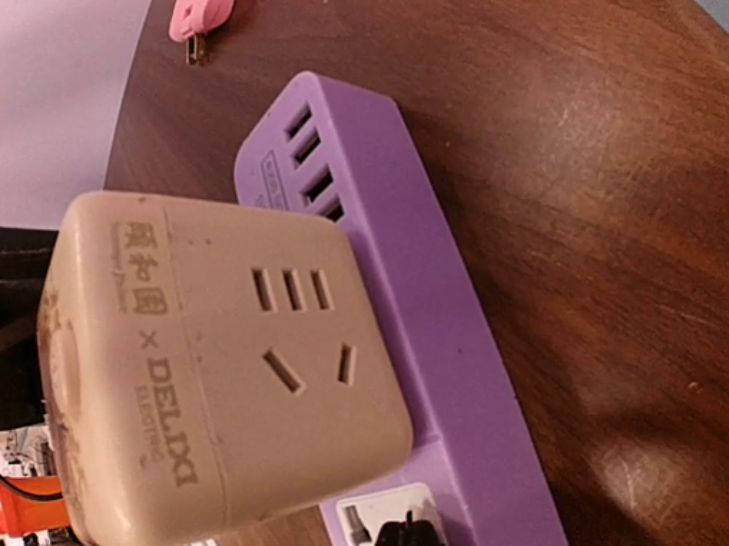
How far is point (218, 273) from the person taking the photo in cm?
7.4

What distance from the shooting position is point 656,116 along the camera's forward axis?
0.085 meters

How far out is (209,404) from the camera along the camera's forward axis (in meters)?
0.064

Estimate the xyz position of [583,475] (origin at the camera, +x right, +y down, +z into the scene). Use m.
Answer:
(0.049, 0.046, 0.096)

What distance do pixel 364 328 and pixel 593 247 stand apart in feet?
0.173

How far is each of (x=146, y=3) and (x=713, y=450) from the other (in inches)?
21.07

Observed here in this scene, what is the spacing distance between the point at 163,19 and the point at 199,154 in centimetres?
18.7

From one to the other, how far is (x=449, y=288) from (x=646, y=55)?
2.74 inches

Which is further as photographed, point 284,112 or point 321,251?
point 284,112

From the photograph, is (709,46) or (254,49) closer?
(709,46)

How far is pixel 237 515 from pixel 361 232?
0.061 metres

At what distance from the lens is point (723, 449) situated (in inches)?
2.87

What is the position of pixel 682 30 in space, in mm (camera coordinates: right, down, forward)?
(67, -53, 79)

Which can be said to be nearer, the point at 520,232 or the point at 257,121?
the point at 520,232

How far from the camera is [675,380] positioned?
0.082 m

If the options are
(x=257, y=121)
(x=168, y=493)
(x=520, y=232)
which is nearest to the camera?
(x=168, y=493)

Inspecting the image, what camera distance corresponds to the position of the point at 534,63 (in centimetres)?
10.7

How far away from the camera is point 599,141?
0.095 meters

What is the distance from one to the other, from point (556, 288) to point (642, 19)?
0.216 feet

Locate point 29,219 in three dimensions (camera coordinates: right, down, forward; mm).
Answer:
(-404, -65, 488)

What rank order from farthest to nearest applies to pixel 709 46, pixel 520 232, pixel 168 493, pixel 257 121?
1. pixel 257 121
2. pixel 520 232
3. pixel 709 46
4. pixel 168 493

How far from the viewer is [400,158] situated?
11.9cm

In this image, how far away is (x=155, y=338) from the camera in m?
0.063
